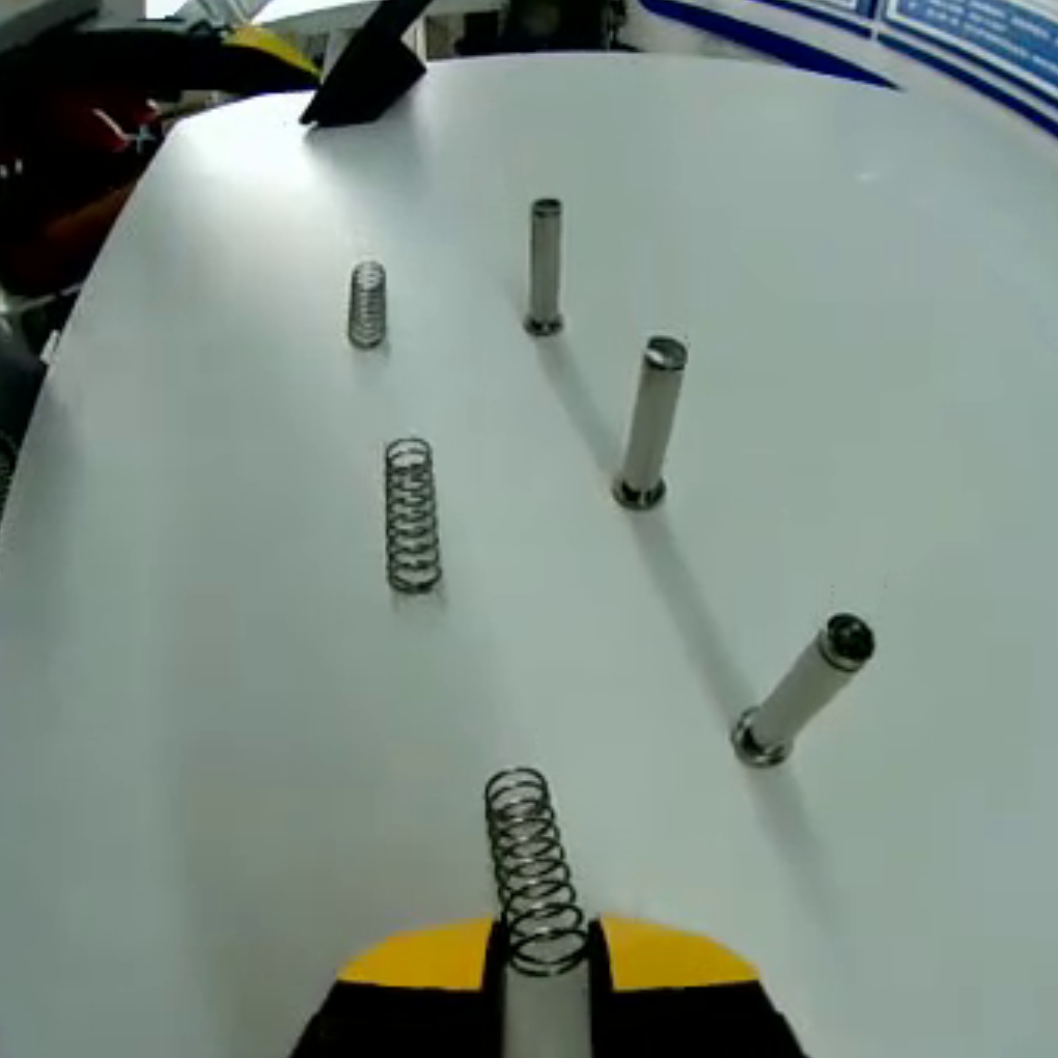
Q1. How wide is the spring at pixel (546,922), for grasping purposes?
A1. Measured across, the spring at pixel (546,922) comes to 18 mm.

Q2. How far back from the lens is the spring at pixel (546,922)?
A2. The depth at the spring at pixel (546,922) is 142 mm.

